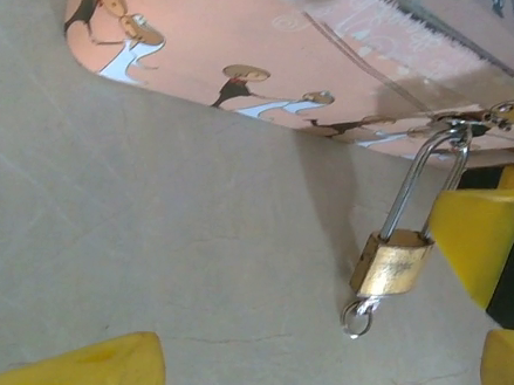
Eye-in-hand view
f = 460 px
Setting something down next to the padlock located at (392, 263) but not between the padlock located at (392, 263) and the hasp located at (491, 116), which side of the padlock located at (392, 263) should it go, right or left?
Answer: left
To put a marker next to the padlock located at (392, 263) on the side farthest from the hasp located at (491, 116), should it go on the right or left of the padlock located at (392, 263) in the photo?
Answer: left
